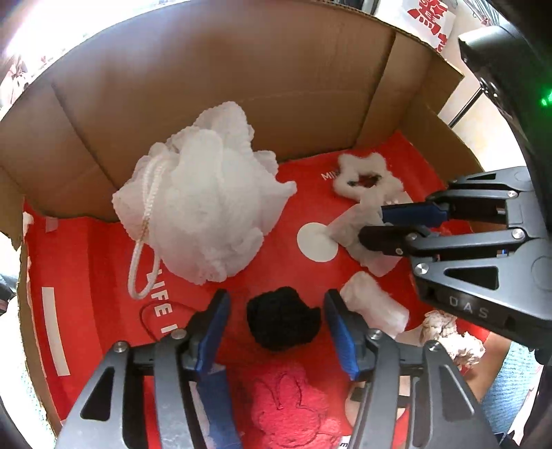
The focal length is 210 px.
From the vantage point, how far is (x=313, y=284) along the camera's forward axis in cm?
13.6

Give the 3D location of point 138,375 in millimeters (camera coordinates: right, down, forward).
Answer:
(-58, 57, 61)

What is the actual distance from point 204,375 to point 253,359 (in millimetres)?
52

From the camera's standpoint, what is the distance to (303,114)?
0.437 feet

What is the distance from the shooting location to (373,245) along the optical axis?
0.440 feet

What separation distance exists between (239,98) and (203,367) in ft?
0.45

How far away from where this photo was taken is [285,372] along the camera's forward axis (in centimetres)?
8.9

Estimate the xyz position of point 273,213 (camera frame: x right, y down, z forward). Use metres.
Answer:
(-0.001, -0.012, 0.099)

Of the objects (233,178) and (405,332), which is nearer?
(233,178)

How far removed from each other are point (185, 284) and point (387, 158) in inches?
9.02

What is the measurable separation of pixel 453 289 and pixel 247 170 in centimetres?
9.8

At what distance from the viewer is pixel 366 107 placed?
143 mm

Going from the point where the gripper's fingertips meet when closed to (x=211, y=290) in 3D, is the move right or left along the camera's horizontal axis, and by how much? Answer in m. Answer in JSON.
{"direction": "left", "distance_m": 0.041}

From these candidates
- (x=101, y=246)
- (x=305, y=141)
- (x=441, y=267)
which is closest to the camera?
(x=441, y=267)

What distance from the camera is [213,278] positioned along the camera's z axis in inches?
4.04

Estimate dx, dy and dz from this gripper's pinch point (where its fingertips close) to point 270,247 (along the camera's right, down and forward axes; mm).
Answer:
(-4, -29, 13)

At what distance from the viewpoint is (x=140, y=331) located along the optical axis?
0.357 feet

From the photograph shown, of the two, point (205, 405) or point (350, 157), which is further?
point (350, 157)

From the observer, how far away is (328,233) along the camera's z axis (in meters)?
0.15

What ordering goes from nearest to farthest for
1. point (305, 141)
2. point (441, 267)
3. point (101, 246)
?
point (441, 267), point (101, 246), point (305, 141)

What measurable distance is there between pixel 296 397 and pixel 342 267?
91 millimetres

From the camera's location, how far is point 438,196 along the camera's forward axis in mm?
109

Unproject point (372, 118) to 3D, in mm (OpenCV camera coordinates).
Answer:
(89, -112, 158)

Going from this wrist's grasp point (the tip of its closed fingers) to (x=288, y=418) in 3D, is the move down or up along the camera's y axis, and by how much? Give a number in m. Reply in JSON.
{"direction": "down", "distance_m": 0.050}

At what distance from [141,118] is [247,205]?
0.261ft

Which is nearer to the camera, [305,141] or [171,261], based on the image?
[171,261]

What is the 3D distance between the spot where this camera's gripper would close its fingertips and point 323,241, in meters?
0.05
